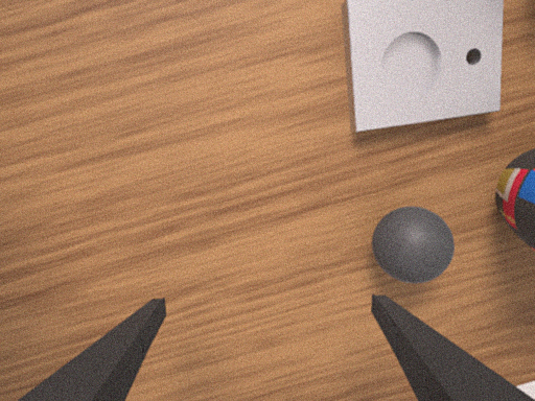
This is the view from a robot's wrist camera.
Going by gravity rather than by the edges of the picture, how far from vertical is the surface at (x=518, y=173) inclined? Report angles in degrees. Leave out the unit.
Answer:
14
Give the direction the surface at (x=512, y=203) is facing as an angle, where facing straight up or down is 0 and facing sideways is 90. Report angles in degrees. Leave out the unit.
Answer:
78
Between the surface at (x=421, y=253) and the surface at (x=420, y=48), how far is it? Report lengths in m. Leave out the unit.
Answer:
0.107
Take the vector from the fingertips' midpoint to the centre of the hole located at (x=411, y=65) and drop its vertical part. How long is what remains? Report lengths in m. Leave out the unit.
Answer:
0.132
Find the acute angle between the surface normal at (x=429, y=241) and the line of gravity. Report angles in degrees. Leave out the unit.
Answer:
25
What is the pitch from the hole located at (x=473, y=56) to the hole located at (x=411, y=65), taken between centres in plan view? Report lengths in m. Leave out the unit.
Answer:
0.034
